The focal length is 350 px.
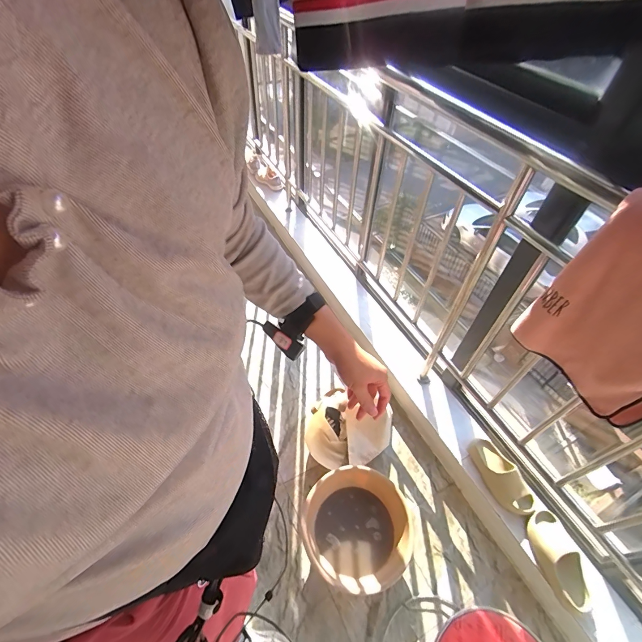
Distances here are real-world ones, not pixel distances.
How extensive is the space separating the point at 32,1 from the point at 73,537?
24.9 cm

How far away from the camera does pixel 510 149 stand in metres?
0.84

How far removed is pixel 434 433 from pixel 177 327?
1362 millimetres

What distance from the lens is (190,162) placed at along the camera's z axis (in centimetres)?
21.9

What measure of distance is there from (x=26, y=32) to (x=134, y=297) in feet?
0.41

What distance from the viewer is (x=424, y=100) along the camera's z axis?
3.332 ft

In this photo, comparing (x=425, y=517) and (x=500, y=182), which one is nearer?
(x=500, y=182)

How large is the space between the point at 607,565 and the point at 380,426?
2.535ft

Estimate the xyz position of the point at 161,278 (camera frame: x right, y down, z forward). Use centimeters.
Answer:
(-9.8, -2.6, 21.5)

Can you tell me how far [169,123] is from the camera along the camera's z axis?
20.5 centimetres

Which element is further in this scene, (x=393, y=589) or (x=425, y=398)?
(x=425, y=398)

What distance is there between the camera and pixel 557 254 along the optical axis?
79.9 cm

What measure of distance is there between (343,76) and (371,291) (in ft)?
3.07

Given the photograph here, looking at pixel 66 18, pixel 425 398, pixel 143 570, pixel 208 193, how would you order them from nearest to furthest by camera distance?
pixel 66 18 → pixel 208 193 → pixel 143 570 → pixel 425 398

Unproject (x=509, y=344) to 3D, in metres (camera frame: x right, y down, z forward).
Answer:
(0.743, 0.093, 1.391)

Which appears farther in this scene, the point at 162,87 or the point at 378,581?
the point at 378,581

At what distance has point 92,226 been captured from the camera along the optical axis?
0.18 meters

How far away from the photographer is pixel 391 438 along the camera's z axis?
58.04 inches

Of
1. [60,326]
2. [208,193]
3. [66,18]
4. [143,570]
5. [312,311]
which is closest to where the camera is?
[66,18]

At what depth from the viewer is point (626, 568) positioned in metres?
0.92

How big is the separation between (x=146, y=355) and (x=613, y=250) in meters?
0.79

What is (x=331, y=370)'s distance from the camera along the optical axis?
169.5cm

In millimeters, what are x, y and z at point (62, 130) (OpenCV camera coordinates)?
(-121, -89, 165)
